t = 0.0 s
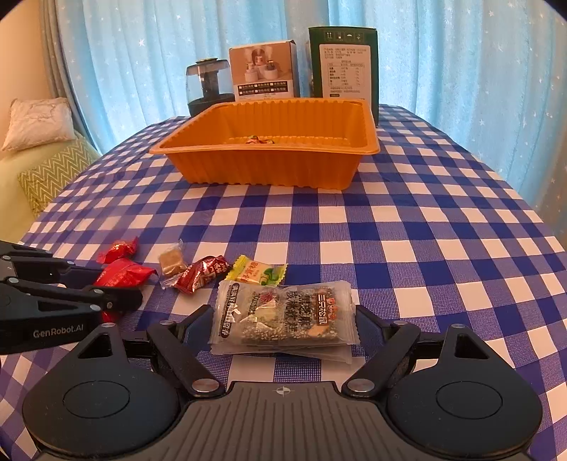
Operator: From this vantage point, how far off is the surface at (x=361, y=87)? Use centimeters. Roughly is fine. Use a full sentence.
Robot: The surface at (x=361, y=87) appears at a camera distance of 41 centimetres.
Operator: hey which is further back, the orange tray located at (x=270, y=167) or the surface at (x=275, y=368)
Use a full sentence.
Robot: Ranking the orange tray located at (x=270, y=167) and the surface at (x=275, y=368) by depth, the farther comes out as the orange tray located at (x=270, y=167).
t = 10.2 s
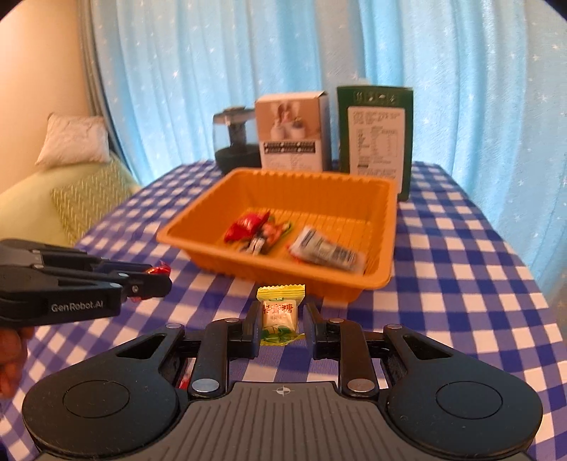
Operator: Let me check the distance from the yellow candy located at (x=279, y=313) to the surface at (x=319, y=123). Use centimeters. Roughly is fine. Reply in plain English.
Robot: Straight-line distance, the yellow candy located at (x=279, y=313) to the surface at (x=319, y=123): 43 centimetres.
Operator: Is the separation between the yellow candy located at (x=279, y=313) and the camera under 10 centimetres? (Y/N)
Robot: N.
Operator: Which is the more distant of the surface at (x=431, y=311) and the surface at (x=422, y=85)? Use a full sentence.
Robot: In terms of distance to the camera, between the surface at (x=431, y=311) and the surface at (x=422, y=85) the larger belongs to the surface at (x=422, y=85).
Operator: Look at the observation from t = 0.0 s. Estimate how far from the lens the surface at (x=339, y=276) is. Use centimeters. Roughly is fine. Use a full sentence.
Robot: The depth of the surface at (x=339, y=276) is 20 centimetres.
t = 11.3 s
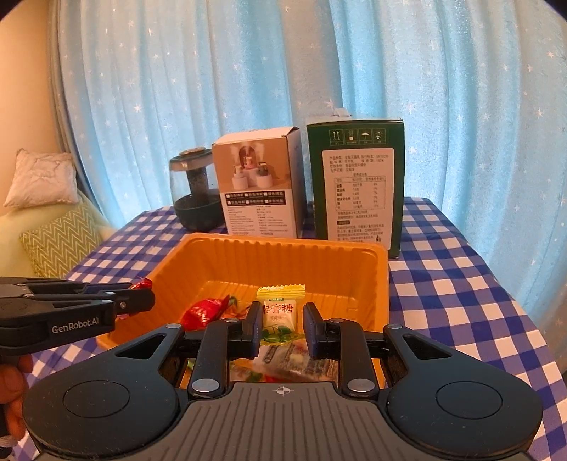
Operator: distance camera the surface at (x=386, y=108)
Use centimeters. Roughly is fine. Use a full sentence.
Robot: The camera sees the surface at (x=386, y=108) at a depth of 51 centimetres.
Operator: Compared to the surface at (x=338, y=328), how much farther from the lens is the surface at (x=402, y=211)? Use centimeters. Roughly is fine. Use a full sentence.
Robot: The surface at (x=402, y=211) is farther from the camera than the surface at (x=338, y=328) by 25 centimetres.
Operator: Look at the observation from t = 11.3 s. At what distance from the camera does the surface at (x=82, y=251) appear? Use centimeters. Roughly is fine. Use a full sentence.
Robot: Measured from the camera, the surface at (x=82, y=251) is 95 centimetres away.
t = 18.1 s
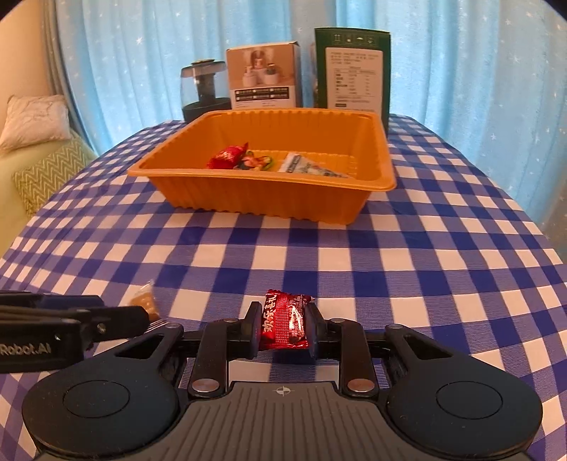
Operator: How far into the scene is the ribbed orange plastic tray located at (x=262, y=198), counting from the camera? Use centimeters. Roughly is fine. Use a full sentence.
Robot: From the lens, the ribbed orange plastic tray located at (x=262, y=198) is about 25 centimetres away.
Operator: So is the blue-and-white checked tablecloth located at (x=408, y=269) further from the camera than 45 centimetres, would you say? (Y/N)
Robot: N.
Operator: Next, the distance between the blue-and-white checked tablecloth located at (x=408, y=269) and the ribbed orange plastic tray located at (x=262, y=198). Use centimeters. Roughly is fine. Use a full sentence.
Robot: The segment joining the blue-and-white checked tablecloth located at (x=408, y=269) and the ribbed orange plastic tray located at (x=262, y=198) has a length of 15 centimetres.
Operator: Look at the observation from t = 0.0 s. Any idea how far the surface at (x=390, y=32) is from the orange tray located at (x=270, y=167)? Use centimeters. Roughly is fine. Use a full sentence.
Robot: The direct distance between the surface at (x=390, y=32) and the orange tray located at (x=270, y=167) works out to 62 centimetres.
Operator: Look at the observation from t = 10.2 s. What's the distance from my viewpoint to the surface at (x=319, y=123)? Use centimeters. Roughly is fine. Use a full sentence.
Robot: The range from the camera to the surface at (x=319, y=123) is 46 centimetres.
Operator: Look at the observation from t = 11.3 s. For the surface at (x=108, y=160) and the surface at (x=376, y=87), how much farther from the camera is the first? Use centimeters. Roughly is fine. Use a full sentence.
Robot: The difference in camera distance, the surface at (x=108, y=160) minus the surface at (x=376, y=87), is 47 centimetres.
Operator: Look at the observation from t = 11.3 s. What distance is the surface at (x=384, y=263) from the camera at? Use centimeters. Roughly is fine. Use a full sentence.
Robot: The camera sees the surface at (x=384, y=263) at a depth of 26 centimetres.
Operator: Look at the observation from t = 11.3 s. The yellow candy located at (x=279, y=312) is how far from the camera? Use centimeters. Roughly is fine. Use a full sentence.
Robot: The z-distance from the camera to the yellow candy located at (x=279, y=312) is 14 centimetres.
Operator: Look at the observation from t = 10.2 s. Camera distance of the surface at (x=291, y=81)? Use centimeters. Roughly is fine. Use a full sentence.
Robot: The z-distance from the camera to the surface at (x=291, y=81) is 73 centimetres.
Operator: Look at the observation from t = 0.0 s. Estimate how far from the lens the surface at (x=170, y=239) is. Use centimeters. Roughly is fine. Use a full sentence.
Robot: The camera is separated from the surface at (x=170, y=239) by 25 centimetres.
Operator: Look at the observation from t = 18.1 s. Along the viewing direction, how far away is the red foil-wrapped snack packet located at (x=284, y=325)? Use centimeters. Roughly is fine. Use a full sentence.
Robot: The camera sees the red foil-wrapped snack packet located at (x=284, y=325) at a depth of 13 centimetres.
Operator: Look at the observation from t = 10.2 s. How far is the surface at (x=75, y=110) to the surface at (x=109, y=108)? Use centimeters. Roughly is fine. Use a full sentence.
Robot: The surface at (x=75, y=110) and the surface at (x=109, y=108) sit about 32 centimetres from each other.
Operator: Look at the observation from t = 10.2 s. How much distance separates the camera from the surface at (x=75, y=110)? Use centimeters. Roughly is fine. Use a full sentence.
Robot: The surface at (x=75, y=110) has a depth from the camera of 108 centimetres.
